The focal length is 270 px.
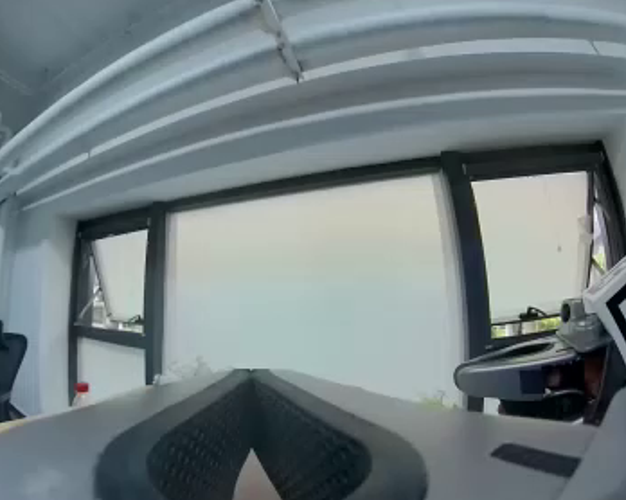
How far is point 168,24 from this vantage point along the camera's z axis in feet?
4.242

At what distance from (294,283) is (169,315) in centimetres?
78.8

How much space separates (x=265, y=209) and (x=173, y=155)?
0.571 metres

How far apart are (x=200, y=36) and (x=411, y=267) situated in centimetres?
124.2

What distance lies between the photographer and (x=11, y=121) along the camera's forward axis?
134.7cm

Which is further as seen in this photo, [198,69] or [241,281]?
[241,281]

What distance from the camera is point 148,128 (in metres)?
1.118

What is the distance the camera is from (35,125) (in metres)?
0.818

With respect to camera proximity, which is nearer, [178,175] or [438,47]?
[438,47]

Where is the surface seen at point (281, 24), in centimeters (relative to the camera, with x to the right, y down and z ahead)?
(-6.1, -70.0, 69.5)

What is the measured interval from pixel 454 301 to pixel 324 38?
46.22 inches

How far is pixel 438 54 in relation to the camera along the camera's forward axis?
91.2 cm

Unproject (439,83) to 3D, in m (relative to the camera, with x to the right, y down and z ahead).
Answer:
(0.564, -0.682, 1.037)

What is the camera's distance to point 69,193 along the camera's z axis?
139.2 centimetres

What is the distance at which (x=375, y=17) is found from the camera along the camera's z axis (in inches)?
29.36

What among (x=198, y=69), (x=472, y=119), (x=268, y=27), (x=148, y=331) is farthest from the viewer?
(x=148, y=331)

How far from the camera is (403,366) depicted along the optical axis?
1.204 m

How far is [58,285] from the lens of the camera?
1.427m

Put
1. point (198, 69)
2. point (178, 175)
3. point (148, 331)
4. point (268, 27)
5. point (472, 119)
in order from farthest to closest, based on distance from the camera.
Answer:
point (148, 331) → point (178, 175) → point (472, 119) → point (198, 69) → point (268, 27)

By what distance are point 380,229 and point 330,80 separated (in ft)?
2.305

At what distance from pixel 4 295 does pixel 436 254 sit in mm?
3056

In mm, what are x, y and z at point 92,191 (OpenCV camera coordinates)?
(-1369, -372, 1327)

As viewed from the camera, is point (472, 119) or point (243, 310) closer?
point (472, 119)
